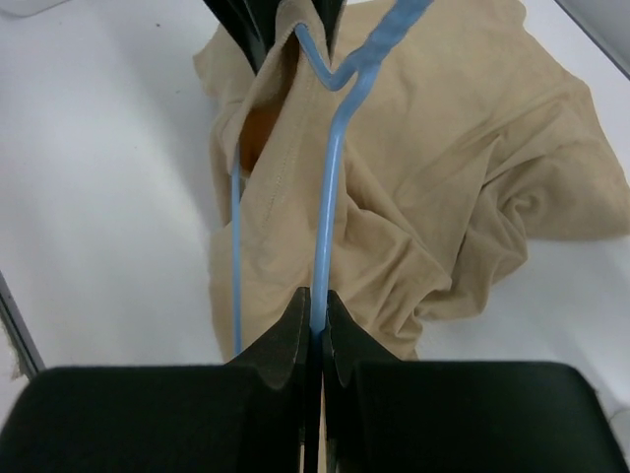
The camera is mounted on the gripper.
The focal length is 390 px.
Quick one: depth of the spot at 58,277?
Roughly 12.9 inches
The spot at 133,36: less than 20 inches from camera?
Yes
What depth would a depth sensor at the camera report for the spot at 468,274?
Roughly 14.1 inches
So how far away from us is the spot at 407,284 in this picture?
Roughly 12.9 inches
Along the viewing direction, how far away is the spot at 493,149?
Roughly 15.9 inches
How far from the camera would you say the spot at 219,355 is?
Roughly 12.8 inches
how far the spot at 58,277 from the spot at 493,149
Roughly 17.0 inches
